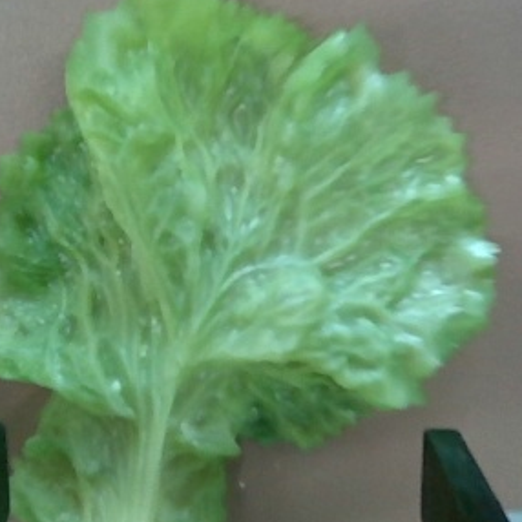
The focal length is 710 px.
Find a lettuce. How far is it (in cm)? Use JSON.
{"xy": [240, 252], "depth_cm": 15.4}
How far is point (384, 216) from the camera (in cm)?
16.1
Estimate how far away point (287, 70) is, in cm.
15.5
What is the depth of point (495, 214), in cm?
17.3
